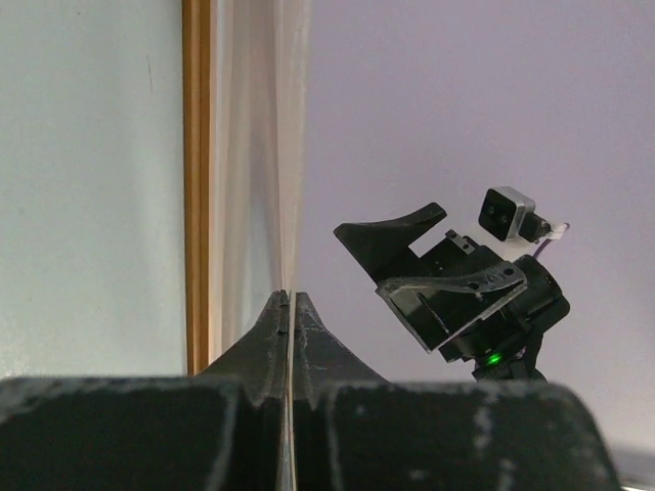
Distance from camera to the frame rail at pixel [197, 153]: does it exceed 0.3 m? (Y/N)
Y.
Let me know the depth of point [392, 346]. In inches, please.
Maybe 30.7 in.
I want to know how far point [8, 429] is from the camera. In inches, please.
Somewhere near 1.2 in.
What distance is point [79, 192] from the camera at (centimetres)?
Close to 22.7 cm.
